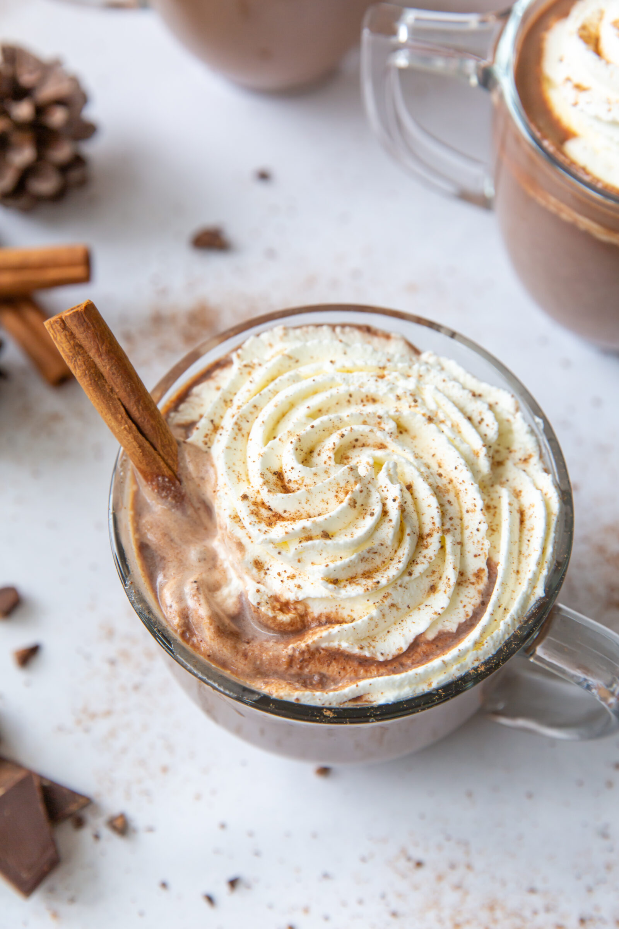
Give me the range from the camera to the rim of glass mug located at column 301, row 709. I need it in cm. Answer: 23.4 centimeters
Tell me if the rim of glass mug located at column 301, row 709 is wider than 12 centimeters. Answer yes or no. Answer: no
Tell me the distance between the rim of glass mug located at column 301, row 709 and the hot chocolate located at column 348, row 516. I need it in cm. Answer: 3.7 centimeters
